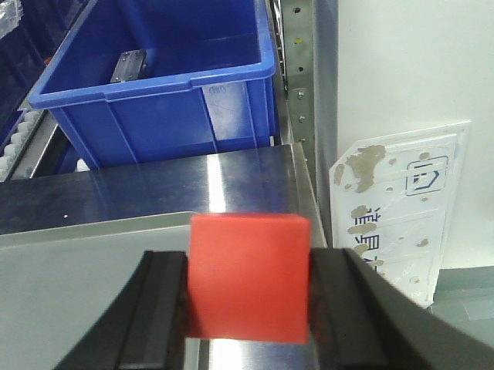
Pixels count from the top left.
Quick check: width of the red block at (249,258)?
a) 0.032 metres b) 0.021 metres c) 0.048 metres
a

